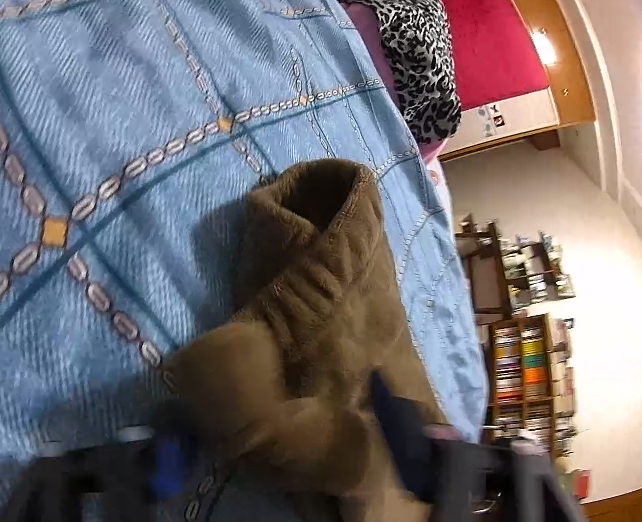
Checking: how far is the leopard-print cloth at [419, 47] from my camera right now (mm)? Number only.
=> 709
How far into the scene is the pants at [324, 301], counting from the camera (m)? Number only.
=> 0.145
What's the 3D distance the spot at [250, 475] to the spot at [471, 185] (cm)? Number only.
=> 537.1
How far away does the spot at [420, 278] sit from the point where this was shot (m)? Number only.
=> 0.520
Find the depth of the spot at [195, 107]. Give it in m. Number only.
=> 0.156
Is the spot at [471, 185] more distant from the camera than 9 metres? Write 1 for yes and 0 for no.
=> 0
